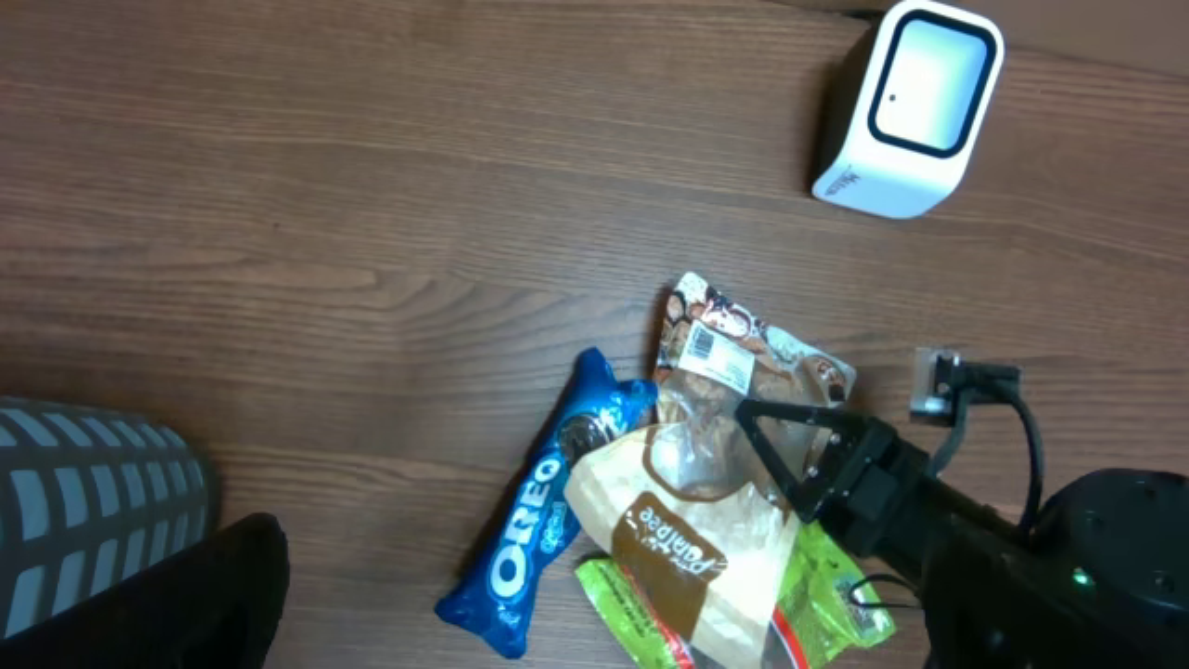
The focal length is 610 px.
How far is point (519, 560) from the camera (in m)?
0.37
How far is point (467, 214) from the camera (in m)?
0.43
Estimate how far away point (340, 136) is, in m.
0.42
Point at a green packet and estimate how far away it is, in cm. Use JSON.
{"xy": [820, 625], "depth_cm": 40.3}
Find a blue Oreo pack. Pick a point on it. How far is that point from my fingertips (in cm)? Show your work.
Where the fingertips would meet: pixel (591, 550), depth ≈ 9.5 cm
Blue Oreo pack: pixel (489, 603), depth ≈ 36.1 cm
Forward = object depth - fingertip depth = 36.1 - 9.5 = 26.6 cm
Right of the fingertips ≈ -6.4 cm
Down from the fingertips ≈ 12.6 cm
Total distance = sqrt(forward^2 + right^2 + down^2) = sqrt(26.6^2 + (-6.4)^2 + 12.6^2) = 30.1 cm
